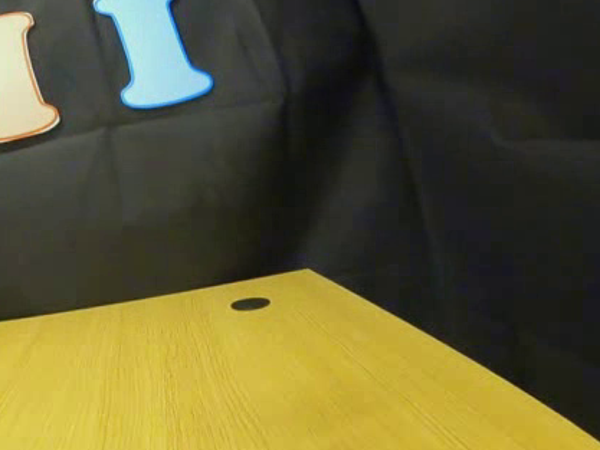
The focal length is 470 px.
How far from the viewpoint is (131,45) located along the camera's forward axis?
778 mm

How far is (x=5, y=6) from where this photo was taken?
0.716 m

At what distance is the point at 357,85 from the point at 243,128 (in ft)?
0.863

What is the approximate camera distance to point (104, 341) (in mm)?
538

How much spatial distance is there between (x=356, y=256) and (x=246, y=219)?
0.227 m

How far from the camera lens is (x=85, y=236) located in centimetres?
74.9

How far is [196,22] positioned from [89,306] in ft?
2.070

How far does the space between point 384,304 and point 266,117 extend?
450mm

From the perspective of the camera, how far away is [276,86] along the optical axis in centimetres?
85.0

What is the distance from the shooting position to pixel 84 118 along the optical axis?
751 millimetres

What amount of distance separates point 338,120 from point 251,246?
0.320 metres

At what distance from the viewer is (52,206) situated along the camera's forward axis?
731 mm

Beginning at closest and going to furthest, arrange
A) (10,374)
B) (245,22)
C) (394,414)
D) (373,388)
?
(394,414) → (373,388) → (10,374) → (245,22)

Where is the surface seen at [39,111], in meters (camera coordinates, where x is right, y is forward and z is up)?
(-0.428, 0.726, 0.245)

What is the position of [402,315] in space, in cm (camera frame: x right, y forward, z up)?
(21.9, 95.2, -19.0)

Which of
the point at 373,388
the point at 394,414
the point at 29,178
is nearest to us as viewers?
the point at 394,414

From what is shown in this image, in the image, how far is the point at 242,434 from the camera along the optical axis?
0.972ft

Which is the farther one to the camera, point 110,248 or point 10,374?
point 110,248

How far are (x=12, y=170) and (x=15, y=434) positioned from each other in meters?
0.593

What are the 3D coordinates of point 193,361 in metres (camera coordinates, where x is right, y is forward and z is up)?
(-0.102, 0.449, -0.154)

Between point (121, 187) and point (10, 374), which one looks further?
point (121, 187)

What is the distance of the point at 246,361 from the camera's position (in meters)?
0.441

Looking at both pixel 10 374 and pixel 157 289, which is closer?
pixel 10 374
